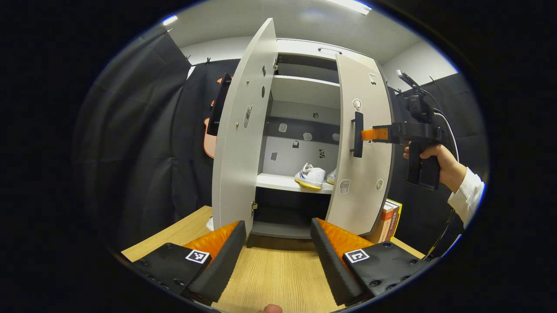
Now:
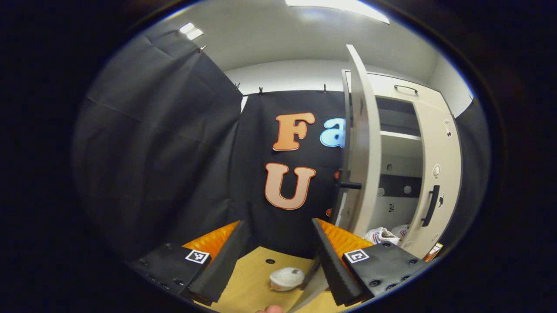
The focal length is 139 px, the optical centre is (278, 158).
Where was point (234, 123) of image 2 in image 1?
[179, 88]
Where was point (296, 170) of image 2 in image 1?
hidden
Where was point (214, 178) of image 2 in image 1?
[159, 137]
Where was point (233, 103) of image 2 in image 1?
[181, 71]
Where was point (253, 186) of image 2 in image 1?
[193, 144]
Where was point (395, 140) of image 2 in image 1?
[314, 87]
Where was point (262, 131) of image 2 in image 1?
[203, 94]
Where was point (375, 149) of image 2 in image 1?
[242, 60]
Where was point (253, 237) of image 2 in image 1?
[199, 197]
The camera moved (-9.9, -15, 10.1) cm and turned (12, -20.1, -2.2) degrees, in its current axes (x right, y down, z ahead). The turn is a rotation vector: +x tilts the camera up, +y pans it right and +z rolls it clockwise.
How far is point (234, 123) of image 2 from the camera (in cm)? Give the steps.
Match in image 1: (179, 88)
Lens distortion: too large to triangulate
Depth ≈ 95.4 cm
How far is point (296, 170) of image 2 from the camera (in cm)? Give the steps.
Match in image 1: hidden, so can't triangulate
Depth ≈ 84.4 cm
